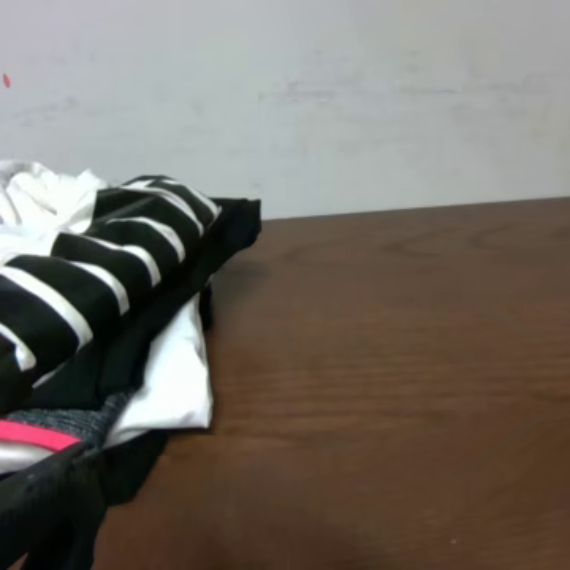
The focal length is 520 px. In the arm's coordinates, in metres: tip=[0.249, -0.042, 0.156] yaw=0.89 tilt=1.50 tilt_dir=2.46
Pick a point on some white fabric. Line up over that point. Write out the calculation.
White fabric: at (2, 205)
Where the gripper would land: below the picture
Gap right in the picture ~ -0.224 m
Gap up in the picture ~ 0.242 m
Picture right, in the arm's axes = (cos(yaw), sin(yaw)) = (cos(0.89), sin(0.89)) = (0.629, 0.777)
Picture up, in the arm's axes = (-sin(yaw), cos(yaw)) = (-0.777, 0.629)
Move = gap right * picture right + gap up * picture up = -0.224 * (0.629, 0.777) + 0.242 * (-0.777, 0.629) = (-0.329, -0.022) m
Goal = tip + move = (0.249, -0.042) + (-0.329, -0.022) = (-0.080, -0.064) m
Distance to move = sqrt((-0.329)**2 + (-0.022)**2) = 0.330 m
Lined up already (within 0.02 m)? 0.330 >= 0.02, so no
